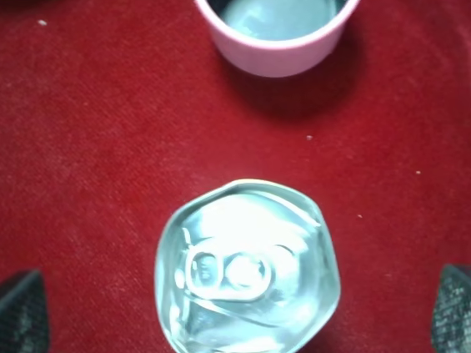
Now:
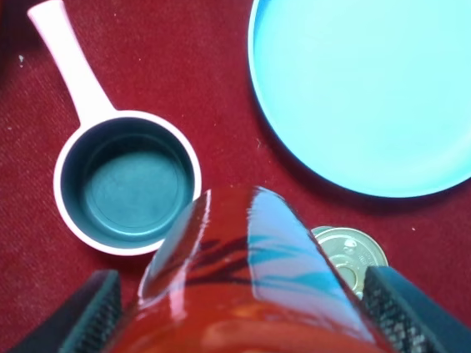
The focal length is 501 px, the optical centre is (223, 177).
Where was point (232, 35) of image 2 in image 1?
out of view
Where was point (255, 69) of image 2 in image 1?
out of view
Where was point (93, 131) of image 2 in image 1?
out of view
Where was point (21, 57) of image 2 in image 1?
out of view
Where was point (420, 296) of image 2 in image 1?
on the gripper
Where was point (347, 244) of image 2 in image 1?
out of view
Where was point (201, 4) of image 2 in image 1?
out of view
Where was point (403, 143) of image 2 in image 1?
out of view
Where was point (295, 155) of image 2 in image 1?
out of view
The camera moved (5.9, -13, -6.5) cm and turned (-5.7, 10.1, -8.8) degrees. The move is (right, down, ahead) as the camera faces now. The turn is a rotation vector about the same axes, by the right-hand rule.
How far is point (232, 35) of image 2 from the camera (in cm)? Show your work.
In image 1: out of view, so can't triangulate
Estimated depth ≈ 36.8 cm
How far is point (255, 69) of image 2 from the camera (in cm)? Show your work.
In image 1: out of view, so can't triangulate
Estimated depth ≈ 34.2 cm
